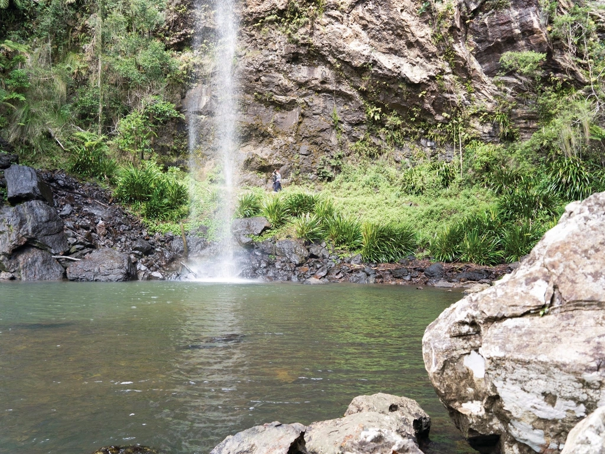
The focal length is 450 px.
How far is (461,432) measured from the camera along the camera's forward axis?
2.78 m

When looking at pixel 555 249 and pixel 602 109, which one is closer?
pixel 555 249

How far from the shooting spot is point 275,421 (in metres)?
2.93

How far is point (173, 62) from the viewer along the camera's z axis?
22.3 metres

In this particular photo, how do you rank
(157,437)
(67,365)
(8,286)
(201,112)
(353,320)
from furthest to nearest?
(201,112), (8,286), (353,320), (67,365), (157,437)

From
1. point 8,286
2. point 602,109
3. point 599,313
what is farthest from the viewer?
point 602,109

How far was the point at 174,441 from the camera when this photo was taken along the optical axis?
2.93 m

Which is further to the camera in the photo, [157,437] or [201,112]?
[201,112]

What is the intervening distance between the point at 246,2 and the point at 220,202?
457 inches

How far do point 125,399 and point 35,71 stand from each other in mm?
19747

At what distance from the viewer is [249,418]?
10.8 ft

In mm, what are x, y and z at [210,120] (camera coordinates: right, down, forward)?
(-4857, -5602, 23453)

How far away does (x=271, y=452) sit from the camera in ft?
7.96

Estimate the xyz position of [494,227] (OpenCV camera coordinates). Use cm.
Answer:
(677, 3, 1571)

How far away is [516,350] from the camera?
2.22 meters

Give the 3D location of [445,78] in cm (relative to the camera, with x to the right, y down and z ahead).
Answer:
(716, -742, 2230)

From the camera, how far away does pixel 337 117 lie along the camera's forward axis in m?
23.5

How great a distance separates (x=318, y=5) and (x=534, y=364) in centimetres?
2373

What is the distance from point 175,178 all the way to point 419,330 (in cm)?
1672

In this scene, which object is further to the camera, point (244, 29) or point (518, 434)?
point (244, 29)

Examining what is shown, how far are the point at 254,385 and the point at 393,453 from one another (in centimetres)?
181

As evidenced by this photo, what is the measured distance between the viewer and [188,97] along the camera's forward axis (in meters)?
23.4

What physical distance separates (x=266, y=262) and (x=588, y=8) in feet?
60.1
